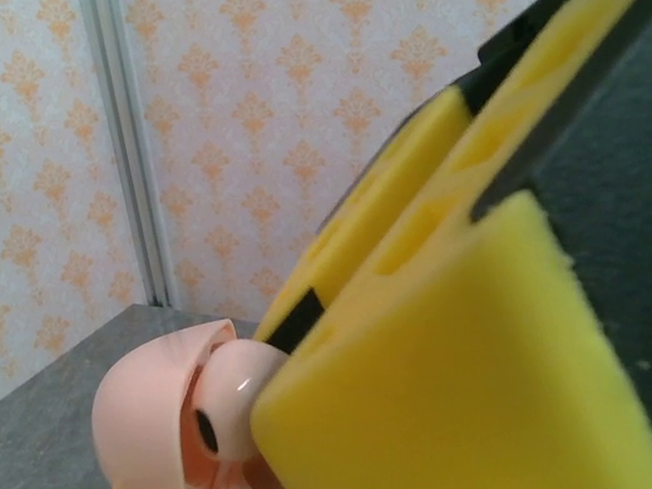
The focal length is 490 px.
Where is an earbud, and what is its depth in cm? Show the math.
Position in the image: (240, 369)
Edge pixels: (214, 457), (251, 340)
Span in the image = sqrt((251 - 214)^2 + (457 - 340)^2) = 123 px
Physical span ≈ 1.7 cm
Distance = focal length * physical span / span in the image = 490 * 1.7 / 123 = 6.8 cm
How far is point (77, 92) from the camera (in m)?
0.643
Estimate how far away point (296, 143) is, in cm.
64.2
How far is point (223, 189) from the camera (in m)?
0.712
